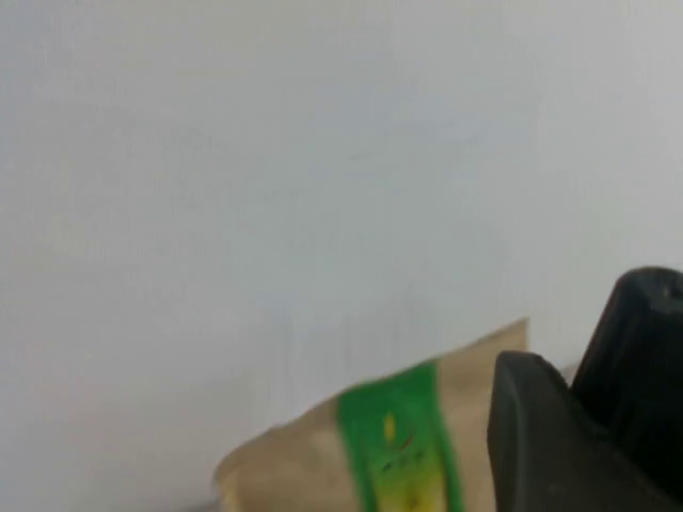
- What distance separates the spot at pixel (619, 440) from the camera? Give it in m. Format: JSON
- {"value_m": 0.106}
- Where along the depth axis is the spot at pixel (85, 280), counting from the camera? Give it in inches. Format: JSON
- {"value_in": 16.0}
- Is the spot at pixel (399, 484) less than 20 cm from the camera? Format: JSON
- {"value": false}
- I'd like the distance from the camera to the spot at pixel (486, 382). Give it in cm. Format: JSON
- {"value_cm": 32.8}
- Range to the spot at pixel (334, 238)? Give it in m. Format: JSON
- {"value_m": 0.470}
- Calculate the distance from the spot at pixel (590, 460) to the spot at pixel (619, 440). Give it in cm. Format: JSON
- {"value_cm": 3.6}
